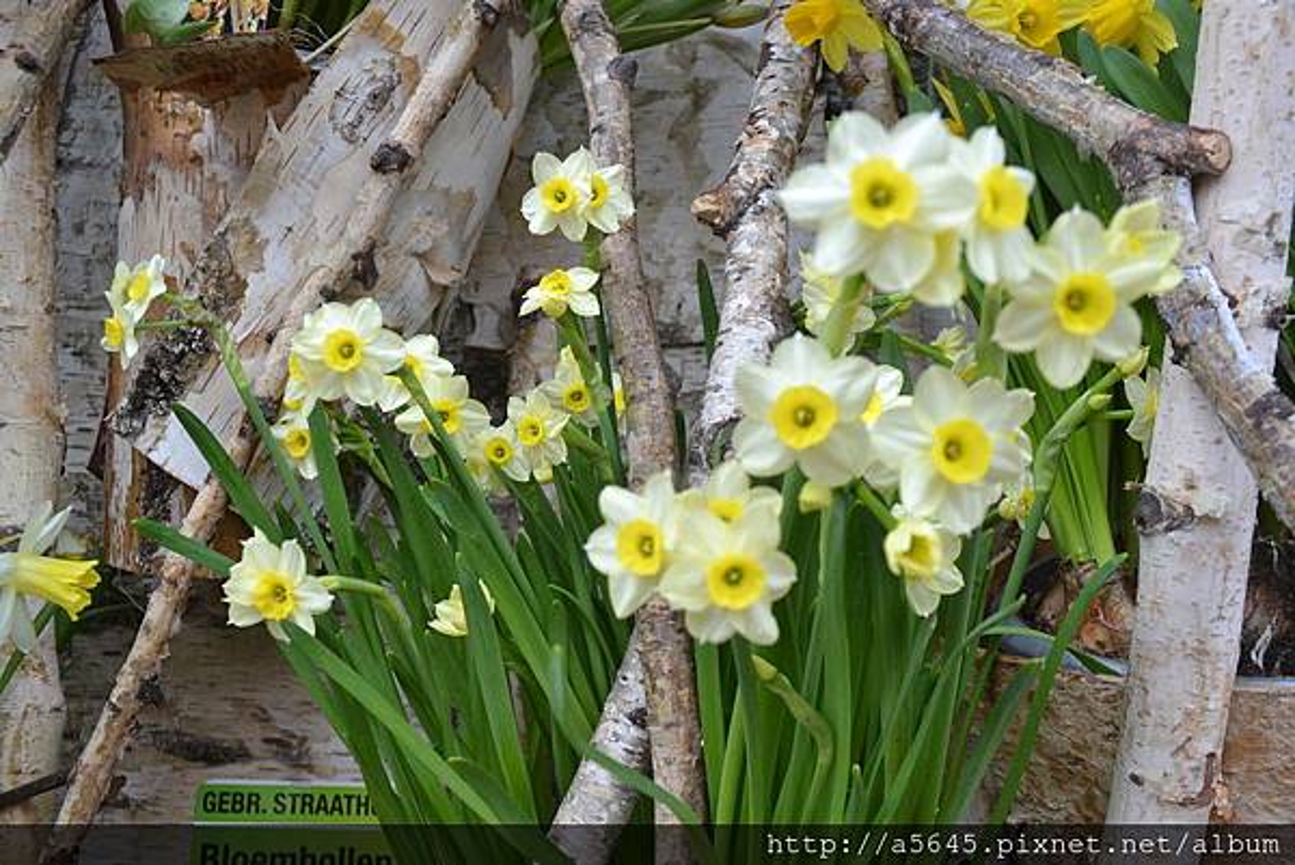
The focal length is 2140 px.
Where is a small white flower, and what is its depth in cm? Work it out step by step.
Position in the image: (881, 199)
Edge pixels: (814, 246), (950, 136)
Size in the image = √((950 - 814)² + (246 - 136)²) = 175 px
True size ≈ 4.6 cm
Distance = focal length × true size / size in the image = 2140 × 4.6 / 175 = 56.3 cm
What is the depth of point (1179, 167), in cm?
81.1
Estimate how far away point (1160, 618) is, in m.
0.816
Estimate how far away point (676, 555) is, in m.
0.598
